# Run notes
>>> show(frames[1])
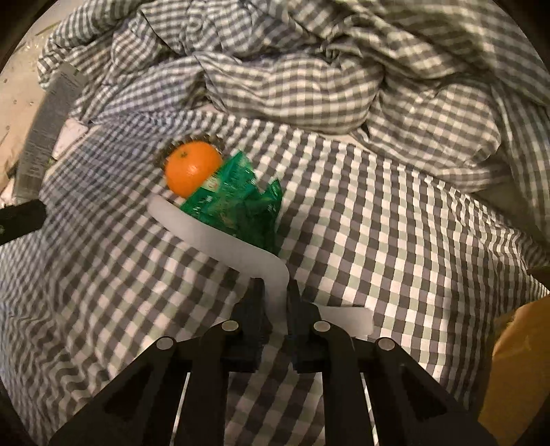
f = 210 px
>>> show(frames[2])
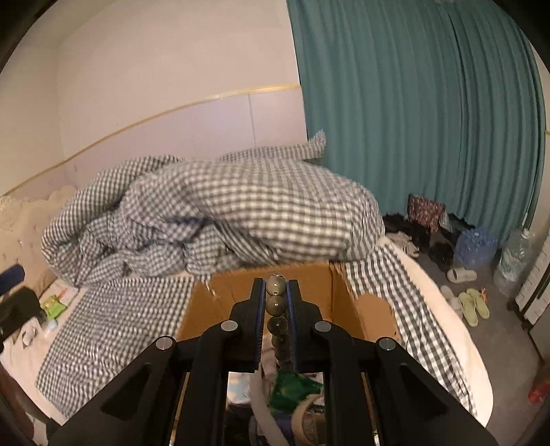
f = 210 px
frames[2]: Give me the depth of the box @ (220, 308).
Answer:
About 38 centimetres.
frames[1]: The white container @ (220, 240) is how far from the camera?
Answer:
About 14 centimetres.
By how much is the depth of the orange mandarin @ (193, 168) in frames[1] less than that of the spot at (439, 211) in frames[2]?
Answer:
132 centimetres.
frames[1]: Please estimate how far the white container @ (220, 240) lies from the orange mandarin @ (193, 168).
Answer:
About 7 centimetres.
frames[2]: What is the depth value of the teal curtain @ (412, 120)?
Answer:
About 127 centimetres.
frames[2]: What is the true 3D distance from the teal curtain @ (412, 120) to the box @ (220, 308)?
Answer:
About 182 centimetres.
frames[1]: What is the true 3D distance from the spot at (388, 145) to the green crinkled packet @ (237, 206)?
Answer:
About 21 centimetres.
